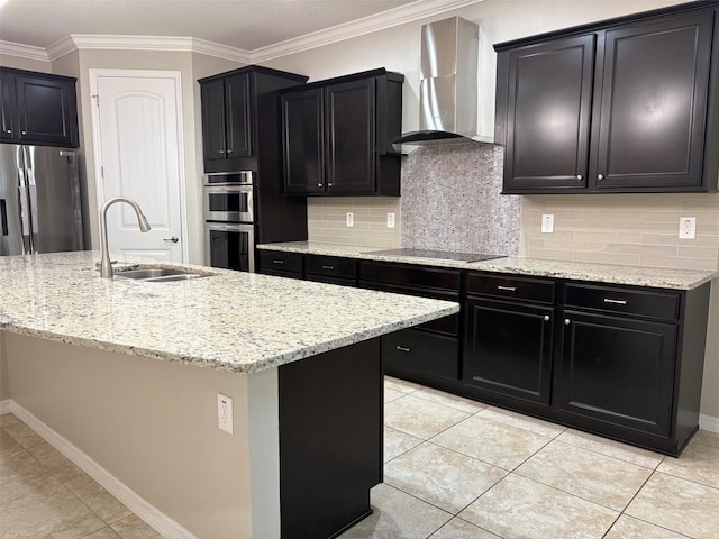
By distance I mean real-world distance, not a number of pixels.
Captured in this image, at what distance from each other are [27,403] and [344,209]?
2689 millimetres

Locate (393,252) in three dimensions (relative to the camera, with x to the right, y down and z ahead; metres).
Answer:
(0.25, -0.13, 3.87)

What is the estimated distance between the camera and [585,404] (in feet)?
9.27

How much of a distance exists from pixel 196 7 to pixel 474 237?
2.65m

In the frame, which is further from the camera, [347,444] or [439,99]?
[439,99]

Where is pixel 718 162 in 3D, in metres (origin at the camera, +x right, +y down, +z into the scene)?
(1.78, -0.53, 2.65)

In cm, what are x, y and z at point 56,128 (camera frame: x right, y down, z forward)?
(-271, -126, 477)

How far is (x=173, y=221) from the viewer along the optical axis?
490 cm

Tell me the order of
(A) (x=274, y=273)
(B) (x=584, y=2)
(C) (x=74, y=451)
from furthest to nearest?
(A) (x=274, y=273)
(B) (x=584, y=2)
(C) (x=74, y=451)

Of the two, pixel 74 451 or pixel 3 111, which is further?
pixel 3 111

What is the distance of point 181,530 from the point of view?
1.92 m

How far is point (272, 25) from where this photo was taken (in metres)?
4.34

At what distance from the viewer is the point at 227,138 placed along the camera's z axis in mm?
4605

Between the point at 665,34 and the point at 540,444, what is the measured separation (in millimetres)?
2129

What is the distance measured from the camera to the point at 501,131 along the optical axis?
3277mm

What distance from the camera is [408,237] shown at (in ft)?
13.6

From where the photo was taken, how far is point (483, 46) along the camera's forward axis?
11.8 ft

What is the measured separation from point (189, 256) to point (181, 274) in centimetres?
206

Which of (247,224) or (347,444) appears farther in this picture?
(247,224)

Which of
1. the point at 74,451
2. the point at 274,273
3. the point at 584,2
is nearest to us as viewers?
the point at 74,451

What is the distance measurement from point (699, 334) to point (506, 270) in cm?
103

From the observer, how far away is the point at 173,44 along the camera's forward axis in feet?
15.5

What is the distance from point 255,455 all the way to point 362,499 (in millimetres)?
688
